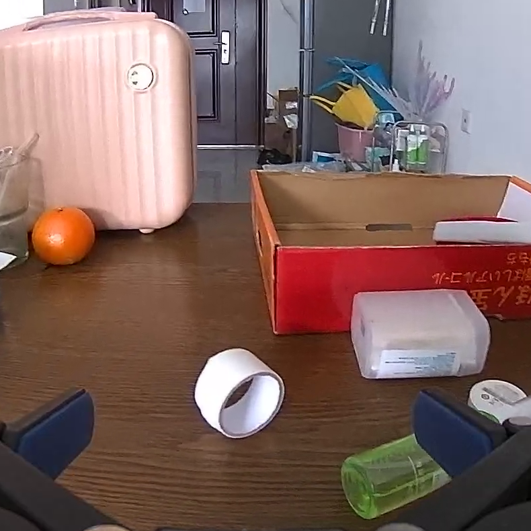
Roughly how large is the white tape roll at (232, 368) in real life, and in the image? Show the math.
Real span ≈ 4.3 cm
Opposite edges: (211, 425), (262, 362)
Span in the image = √((262 − 211)² + (425 − 362)²) = 81 px
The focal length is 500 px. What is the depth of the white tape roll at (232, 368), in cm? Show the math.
Depth = focal length × real span ÷ span in the image = 500 × 4.3 ÷ 81 = 26.5 cm
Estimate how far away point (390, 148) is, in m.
2.024
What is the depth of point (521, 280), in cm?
36.1
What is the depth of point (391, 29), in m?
2.729
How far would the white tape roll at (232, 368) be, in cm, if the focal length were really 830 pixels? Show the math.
Depth = focal length × real span ÷ span in the image = 830 × 4.3 ÷ 81 = 44.1 cm
